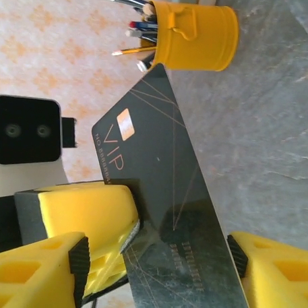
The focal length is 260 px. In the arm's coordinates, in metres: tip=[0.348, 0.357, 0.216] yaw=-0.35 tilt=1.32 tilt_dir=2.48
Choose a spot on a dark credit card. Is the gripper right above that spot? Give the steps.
Dark credit card: at (153, 174)
Spot straight below the gripper: (159, 242)
Gap right in the image ≈ -0.006 m
Gap up in the image ≈ 0.023 m
Image right, in the arm's axes = (cos(yaw), sin(yaw)) = (cos(-0.35), sin(-0.35)) = (0.939, -0.343)
Image up, in the arm's axes = (-sin(yaw), cos(yaw)) = (0.343, 0.939)
Move = gap right × image right + gap up × image up = -0.006 × (0.939, -0.343) + 0.023 × (0.343, 0.939) = (0.002, 0.024) m
New position = tip + move = (0.348, 0.357) + (0.002, 0.024) = (0.350, 0.381) m
Distance to move = √(0.002² + 0.024²) = 0.024 m
Lined up (within 0.02 m)? 0.024 ≥ 0.02, so no
